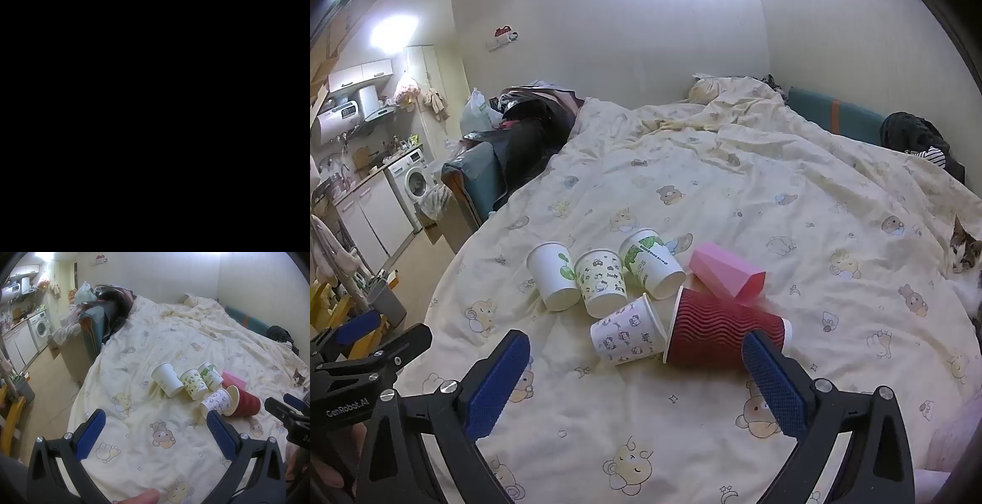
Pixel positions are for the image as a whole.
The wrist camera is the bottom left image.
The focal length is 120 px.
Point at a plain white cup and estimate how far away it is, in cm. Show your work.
Position in the image: (167, 380)
Edge pixels: (160, 386), (175, 372)
Apparent span = √((175 - 160)² + (386 - 372)²) = 21 px
Real span ≈ 5.8 cm
Distance = focal length × real span / apparent span = 120 × 5.8 / 21 = 33.1 cm
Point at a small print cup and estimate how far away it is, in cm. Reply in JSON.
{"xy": [216, 402], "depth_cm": 26.2}
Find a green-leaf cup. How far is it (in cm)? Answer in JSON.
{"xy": [210, 376], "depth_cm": 34.2}
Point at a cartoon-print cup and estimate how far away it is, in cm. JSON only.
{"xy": [193, 384], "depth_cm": 31.2}
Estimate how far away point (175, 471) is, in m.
0.18
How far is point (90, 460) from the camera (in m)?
0.16
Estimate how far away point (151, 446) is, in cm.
22.6
